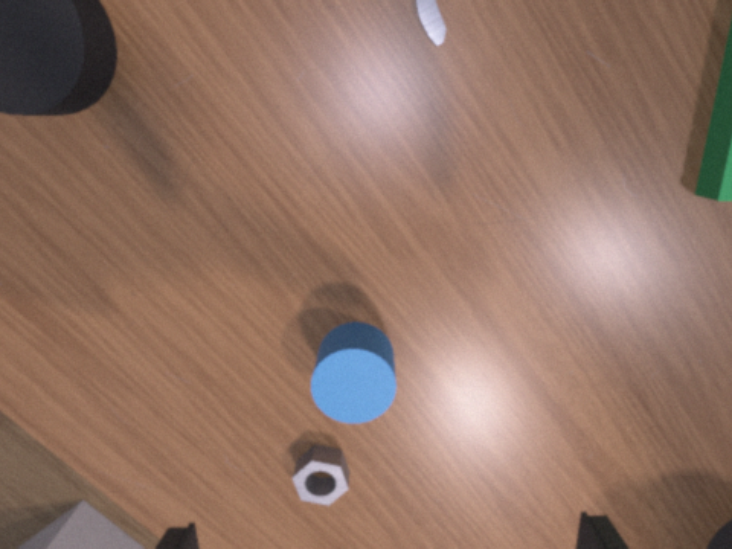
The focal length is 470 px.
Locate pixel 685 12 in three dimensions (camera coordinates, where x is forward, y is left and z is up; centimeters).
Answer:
(13.9, -9.8, 8.0)

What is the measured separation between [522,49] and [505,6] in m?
0.013

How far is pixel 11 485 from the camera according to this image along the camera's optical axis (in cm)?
109.6

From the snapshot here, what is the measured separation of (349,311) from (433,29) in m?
0.096

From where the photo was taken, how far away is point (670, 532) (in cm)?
20.4

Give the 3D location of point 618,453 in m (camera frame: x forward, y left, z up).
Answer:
(0.191, -0.105, -0.075)

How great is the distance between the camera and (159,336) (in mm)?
178

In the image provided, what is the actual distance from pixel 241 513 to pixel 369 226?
0.135 meters

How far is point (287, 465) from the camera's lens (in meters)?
0.195

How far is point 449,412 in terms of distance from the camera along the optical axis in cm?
18.6

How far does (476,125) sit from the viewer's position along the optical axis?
5.96 inches

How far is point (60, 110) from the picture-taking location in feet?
0.467

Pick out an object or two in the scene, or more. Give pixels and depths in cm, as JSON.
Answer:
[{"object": "nut", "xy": [316, 484], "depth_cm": 19.3}, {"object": "cylinder", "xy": [354, 374], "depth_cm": 15.7}, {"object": "cap", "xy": [20, 52], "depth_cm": 13.2}]

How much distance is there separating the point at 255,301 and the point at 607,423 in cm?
14.7

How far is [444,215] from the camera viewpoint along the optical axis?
16.1cm
